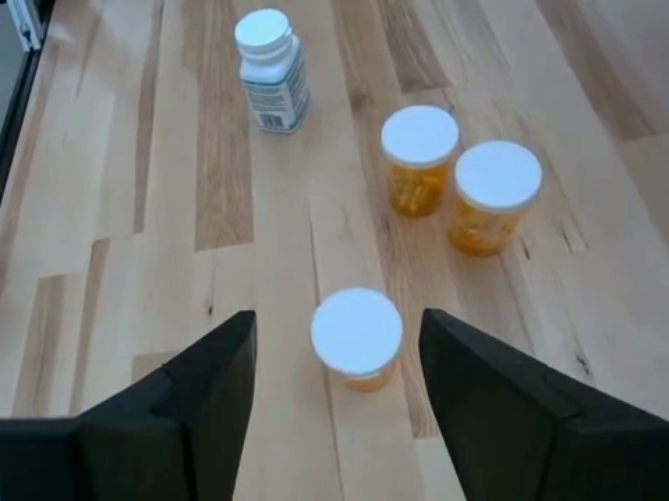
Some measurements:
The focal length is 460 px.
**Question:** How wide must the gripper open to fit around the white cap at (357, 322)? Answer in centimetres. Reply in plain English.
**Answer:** The real width of the white cap at (357, 322) is roughly 4.4 cm.

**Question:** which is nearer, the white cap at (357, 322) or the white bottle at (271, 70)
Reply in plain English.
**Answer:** Of the two, the white cap at (357, 322) and the white bottle at (271, 70), the one nearest the camera is the white cap.

